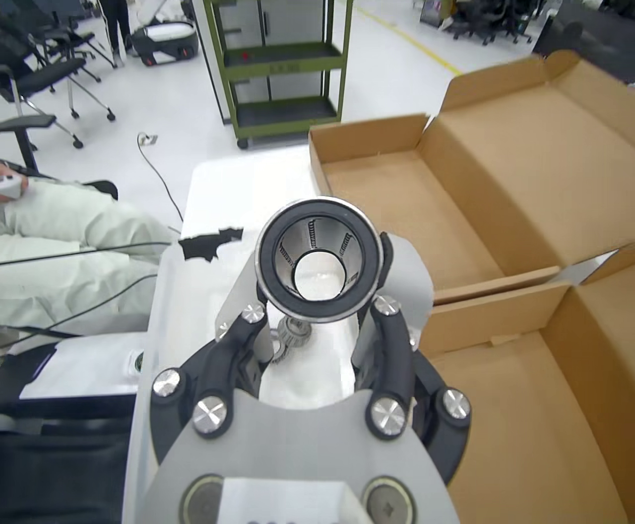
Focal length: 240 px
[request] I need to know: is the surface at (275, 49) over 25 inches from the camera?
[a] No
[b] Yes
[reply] b
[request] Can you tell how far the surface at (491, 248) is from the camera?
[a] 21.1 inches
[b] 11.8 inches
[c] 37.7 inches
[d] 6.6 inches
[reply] b
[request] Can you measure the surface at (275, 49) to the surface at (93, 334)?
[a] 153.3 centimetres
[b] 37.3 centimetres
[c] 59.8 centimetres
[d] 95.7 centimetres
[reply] a
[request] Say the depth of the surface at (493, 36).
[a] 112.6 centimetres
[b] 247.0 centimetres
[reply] b
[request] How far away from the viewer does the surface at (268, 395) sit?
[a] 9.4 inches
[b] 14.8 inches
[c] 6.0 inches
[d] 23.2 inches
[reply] a
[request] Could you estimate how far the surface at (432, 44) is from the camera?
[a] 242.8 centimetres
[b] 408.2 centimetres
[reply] a
